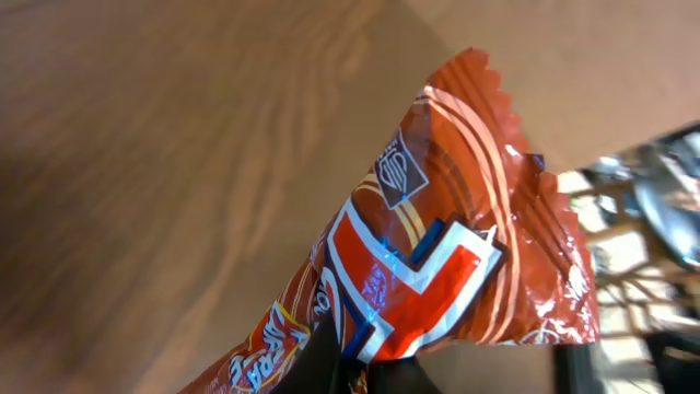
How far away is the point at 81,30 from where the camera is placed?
0.744 feet

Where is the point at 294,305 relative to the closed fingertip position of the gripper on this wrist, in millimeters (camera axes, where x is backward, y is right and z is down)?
(-5, -15, -3)

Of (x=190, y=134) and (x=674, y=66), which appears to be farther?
(x=674, y=66)

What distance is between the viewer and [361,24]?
0.453 metres

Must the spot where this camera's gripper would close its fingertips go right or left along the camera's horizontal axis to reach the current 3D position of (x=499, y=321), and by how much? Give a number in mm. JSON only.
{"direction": "right", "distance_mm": 33}

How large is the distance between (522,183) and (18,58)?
267 mm

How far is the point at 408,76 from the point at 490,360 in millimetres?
354

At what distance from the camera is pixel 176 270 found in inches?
8.18

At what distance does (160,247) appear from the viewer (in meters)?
0.207

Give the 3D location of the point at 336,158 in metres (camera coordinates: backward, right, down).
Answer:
(-0.328, -0.015, -0.036)

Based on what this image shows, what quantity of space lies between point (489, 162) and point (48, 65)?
25.5 cm

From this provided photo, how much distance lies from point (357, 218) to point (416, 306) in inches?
0.95

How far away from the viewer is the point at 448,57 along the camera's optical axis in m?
0.586

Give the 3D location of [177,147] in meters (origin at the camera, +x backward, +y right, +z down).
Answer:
(-0.237, -0.117, -0.034)

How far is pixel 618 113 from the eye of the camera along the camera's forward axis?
58.6 centimetres

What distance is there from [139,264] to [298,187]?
12.6 centimetres

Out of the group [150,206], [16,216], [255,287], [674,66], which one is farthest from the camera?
[674,66]

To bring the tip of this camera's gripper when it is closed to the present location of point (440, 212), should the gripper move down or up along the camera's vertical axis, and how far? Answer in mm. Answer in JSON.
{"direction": "up", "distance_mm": 30}

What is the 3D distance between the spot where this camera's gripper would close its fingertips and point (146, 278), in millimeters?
153

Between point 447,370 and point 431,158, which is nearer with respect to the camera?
point 431,158

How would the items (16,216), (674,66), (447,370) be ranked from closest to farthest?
(16,216) < (447,370) < (674,66)

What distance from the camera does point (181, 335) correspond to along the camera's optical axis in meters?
0.197

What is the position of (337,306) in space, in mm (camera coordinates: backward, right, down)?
(-79, -3, 24)

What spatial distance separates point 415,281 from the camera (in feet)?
0.240

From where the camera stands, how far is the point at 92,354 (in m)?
0.170

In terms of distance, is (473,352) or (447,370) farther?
(473,352)
